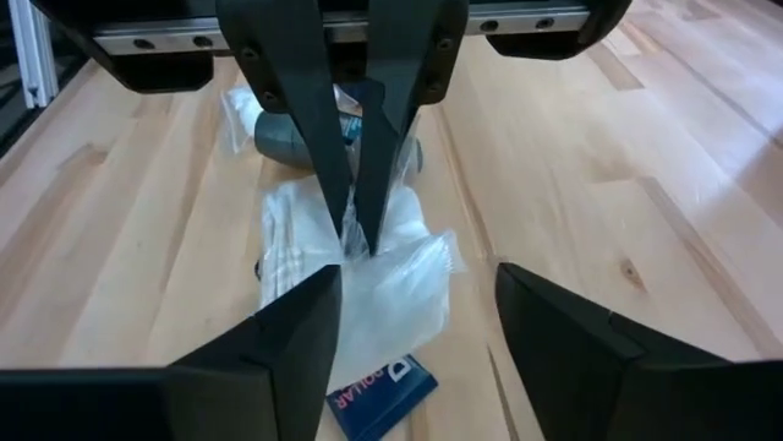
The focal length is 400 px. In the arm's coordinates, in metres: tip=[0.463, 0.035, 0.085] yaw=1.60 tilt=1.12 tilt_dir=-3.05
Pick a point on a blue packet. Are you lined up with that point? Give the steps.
Blue packet: at (382, 395)
Going straight down, the gripper lands at: (430, 301)
Gap right in the picture ≈ -0.026 m
Gap up in the picture ≈ 0.003 m
Picture right, in the arm's axes = (cos(yaw), sin(yaw)) = (cos(1.60), sin(1.60)) = (-0.029, 1.000)
Picture up, in the arm's axes = (-sin(yaw), cos(yaw)) = (-1.000, -0.029)
Move = gap right · picture right + gap up · picture up = -0.026 · (-0.029, 1.000) + 0.003 · (-1.000, -0.029) = (-0.002, -0.026) m
New position = tip + move = (0.463, 0.035) + (-0.002, -0.026) = (0.461, 0.009) m
Distance to move = √((-0.002)² + (-0.026)²) = 0.026 m
Lined up (within 0.02 m)? 0.026 ≥ 0.02, so no
